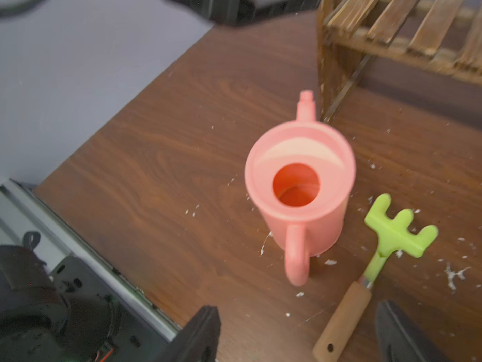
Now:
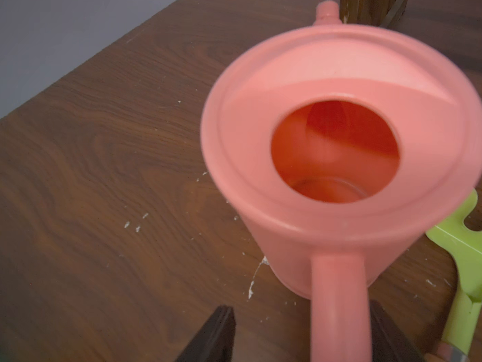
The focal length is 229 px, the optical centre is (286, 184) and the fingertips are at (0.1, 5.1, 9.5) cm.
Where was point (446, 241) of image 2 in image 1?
[376, 225]
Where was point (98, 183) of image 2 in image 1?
[165, 184]
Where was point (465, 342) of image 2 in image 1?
[373, 276]
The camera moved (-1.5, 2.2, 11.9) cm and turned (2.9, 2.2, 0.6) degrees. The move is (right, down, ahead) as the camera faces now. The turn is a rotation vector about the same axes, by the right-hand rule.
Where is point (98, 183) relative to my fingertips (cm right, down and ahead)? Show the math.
In image 1: (165, 184)
Lens distortion: small
Without the rotation = (165, 184) rotated by (-2.9, -2.2, -0.6) degrees = (153, 197)
Disparity in x = 153 − 98 = 55 px
Pixels from centre = 153 − 286 = -133 px
Depth = (focal length × move right − pixels from centre × move ahead) ÷ disparity = (229 × (-1.5) − (-133) × 11.9) ÷ 55 = (-343.5 − (-1582.7)) ÷ 55 = 1239.2 ÷ 55 = 22.5 cm
Right of the camera ≈ -18.6 cm
Down from the camera ≈ -0.2 cm
From the fingertips = (right, down, depth) − fingertips = (-18.6, -0.2, 22.5) − (0.1, 5.1, 9.5) = (-18.7, -5.3, 13.0) cm
Between the fingers? no
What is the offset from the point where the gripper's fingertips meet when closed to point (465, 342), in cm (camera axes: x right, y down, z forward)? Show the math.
In image 1: (373, 276)
Lens distortion: small
Without the rotation = (373, 276) rotated by (-2.9, -2.2, -0.6) degrees = (366, 287)
Disparity in x = 366 − 465 = -99 px
Pixels from centre = 366 − 286 = 80 px
Depth = (focal length × move right − pixels from centre × move ahead) ÷ disparity = (229 × (-1.5) − 80 × 11.9) ÷ (-99) = (-343.5 − 952) ÷ (-99) = -1295.5 ÷ (-99) = 13.1 cm
Right of the camera ≈ 10.2 cm
Down from the camera ≈ 8.4 cm
From the fingertips = (right, down, depth) − fingertips = (10.2, 8.4, 13.1) − (0.1, 5.1, 9.5) = (10.1, 3.3, 3.6) cm
Between the fingers? no
